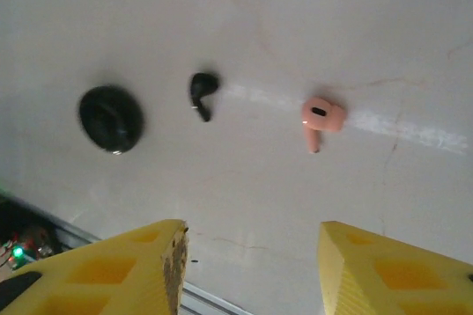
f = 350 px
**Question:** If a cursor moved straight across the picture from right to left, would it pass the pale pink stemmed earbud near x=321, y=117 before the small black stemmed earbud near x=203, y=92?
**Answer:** yes

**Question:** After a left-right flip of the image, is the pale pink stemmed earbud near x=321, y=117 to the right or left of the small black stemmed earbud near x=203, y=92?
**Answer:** left

